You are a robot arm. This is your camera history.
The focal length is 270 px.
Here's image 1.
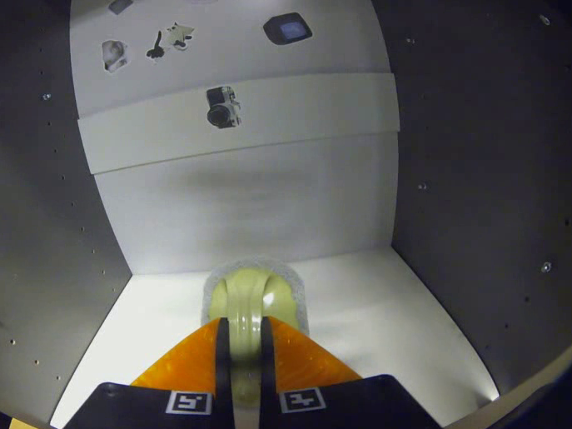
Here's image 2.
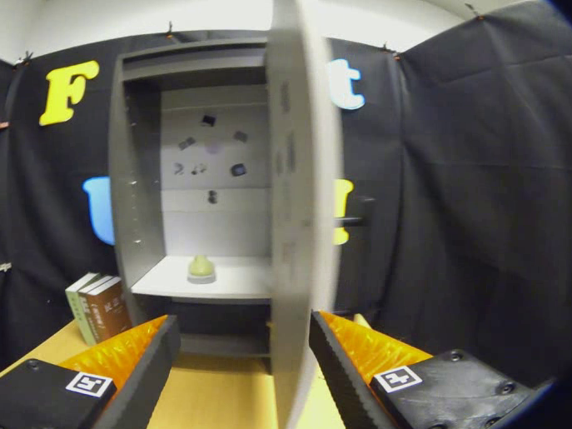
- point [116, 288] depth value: 65 centimeters
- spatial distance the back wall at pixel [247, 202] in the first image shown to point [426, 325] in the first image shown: 22 centimeters
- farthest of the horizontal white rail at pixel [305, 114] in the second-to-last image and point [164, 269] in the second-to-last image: point [164, 269] in the second-to-last image
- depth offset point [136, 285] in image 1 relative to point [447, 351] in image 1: 13 centimeters
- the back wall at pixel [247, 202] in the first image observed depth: 28 centimeters
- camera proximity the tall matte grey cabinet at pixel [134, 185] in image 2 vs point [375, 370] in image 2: point [375, 370] in image 2
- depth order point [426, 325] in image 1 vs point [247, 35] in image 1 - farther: point [247, 35] in image 1
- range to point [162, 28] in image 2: 83 centimeters
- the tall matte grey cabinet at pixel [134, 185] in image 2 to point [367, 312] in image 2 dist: 113 centimeters
